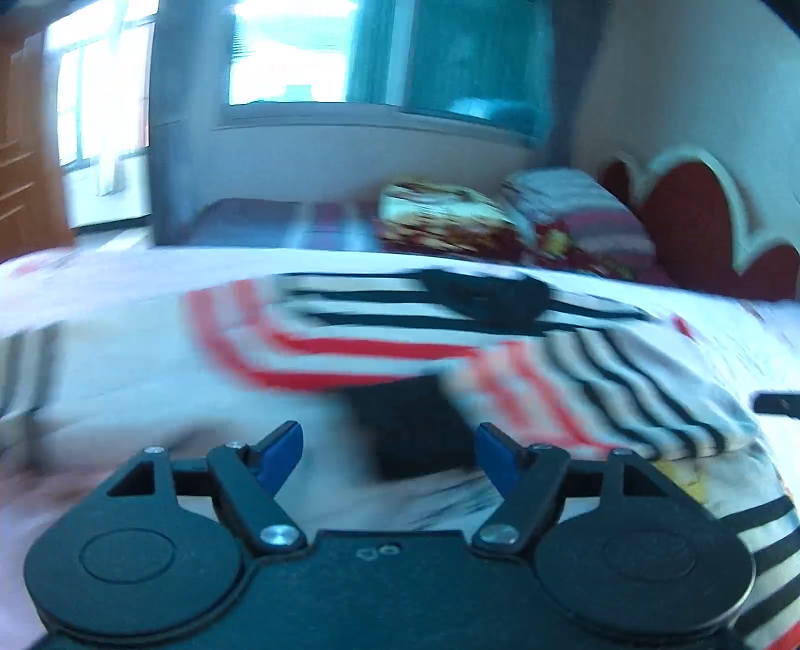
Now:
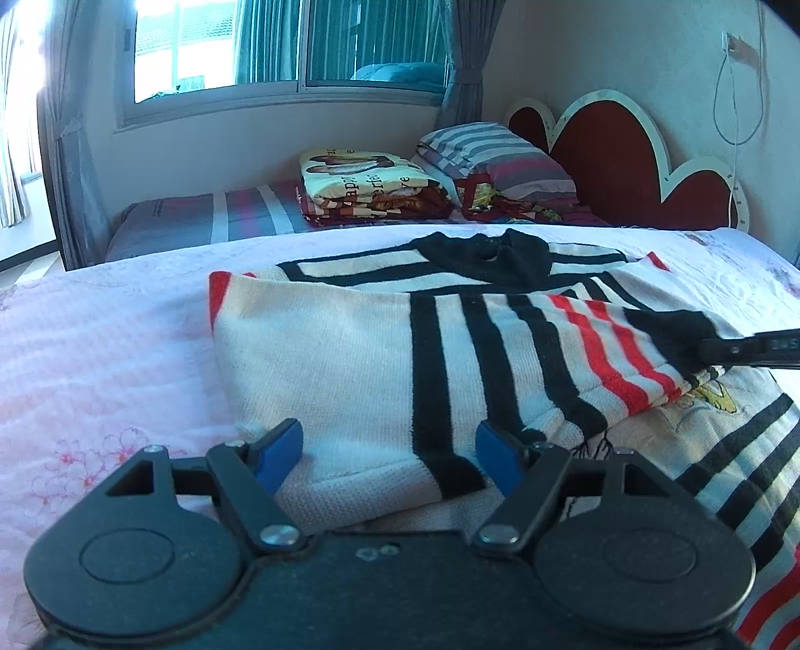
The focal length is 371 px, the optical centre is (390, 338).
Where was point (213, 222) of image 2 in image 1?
[290, 229]
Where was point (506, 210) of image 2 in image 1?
[576, 261]
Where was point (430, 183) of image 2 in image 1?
[504, 224]
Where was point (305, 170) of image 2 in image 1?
[385, 194]
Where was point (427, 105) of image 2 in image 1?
[517, 145]
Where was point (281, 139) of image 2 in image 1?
[372, 161]
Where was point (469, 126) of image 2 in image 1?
[555, 172]
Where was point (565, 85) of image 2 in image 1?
[655, 140]
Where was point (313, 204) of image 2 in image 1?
[383, 227]
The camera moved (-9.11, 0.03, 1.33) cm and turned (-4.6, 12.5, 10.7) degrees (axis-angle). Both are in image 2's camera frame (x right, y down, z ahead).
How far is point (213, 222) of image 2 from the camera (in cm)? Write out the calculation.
In image 1: (290, 229)
Lens distortion: too large to triangulate
Depth by eye ~ 109.7 cm
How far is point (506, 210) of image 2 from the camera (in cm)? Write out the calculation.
In image 1: (576, 261)
Lens distortion: too large to triangulate
Depth by eye ~ 123.4 cm
